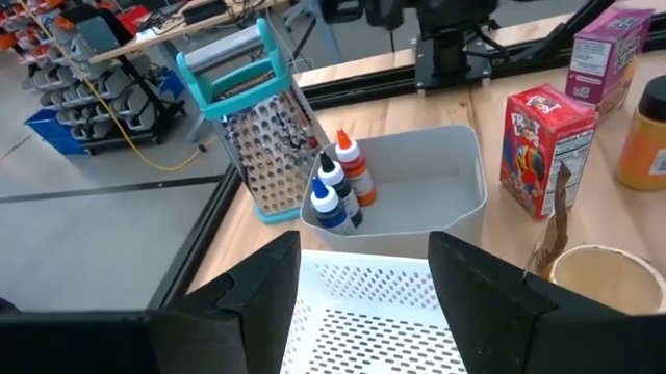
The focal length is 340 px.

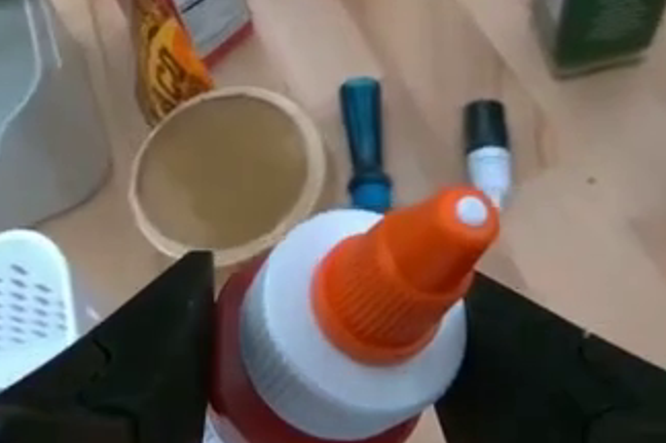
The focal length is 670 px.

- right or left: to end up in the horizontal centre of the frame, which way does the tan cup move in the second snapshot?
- Right.
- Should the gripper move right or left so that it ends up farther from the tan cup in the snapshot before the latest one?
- Left.
